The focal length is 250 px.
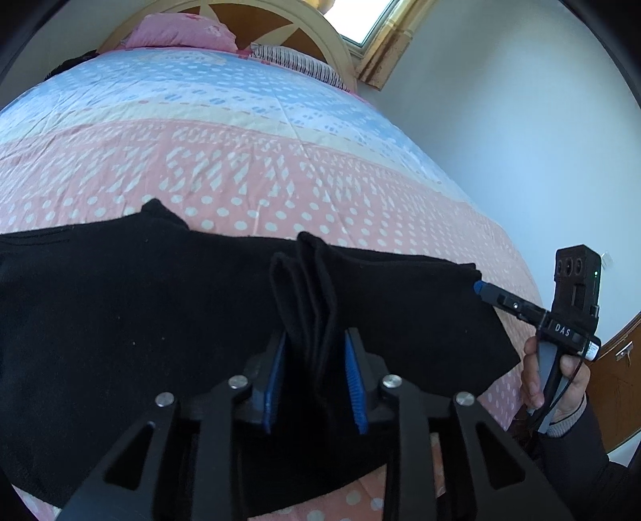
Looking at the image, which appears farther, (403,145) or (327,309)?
(403,145)

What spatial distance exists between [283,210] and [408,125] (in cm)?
222.5

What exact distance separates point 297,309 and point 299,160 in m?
0.221

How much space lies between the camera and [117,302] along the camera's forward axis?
0.090 metres

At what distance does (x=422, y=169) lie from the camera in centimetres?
58.6

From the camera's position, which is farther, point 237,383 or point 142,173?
point 142,173

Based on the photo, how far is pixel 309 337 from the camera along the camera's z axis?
0.362 feet

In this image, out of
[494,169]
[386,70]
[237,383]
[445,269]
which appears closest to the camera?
[237,383]

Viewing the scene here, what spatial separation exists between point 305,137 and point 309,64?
1245 mm

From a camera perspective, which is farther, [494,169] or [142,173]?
[494,169]

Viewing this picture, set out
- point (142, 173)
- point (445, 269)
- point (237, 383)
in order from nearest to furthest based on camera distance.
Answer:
point (237, 383) < point (142, 173) < point (445, 269)

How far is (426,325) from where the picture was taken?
0.552 feet

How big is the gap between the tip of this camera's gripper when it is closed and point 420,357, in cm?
8.2

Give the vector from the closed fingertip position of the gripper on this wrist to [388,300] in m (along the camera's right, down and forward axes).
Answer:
(0.052, -0.016, 0.032)

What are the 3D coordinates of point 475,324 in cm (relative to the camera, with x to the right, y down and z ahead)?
(15.5, 4.8, 19.3)

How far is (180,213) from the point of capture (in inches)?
6.16

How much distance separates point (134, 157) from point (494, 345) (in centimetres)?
39.9

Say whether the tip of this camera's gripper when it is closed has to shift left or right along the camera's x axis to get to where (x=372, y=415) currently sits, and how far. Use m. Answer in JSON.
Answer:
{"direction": "right", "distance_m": 0.018}

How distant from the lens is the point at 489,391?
0.185m

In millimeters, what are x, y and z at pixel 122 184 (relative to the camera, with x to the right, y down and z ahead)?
(-154, -72, 144)

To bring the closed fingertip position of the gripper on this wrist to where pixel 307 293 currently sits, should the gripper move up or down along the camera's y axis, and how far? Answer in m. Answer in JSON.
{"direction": "up", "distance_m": 0.025}

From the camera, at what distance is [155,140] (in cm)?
19.0

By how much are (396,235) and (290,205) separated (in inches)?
4.78

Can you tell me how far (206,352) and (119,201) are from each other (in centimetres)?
13.7

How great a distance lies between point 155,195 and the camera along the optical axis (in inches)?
6.09

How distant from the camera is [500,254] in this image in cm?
44.4

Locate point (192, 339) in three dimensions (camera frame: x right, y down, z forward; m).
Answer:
(-0.055, 0.030, 0.099)
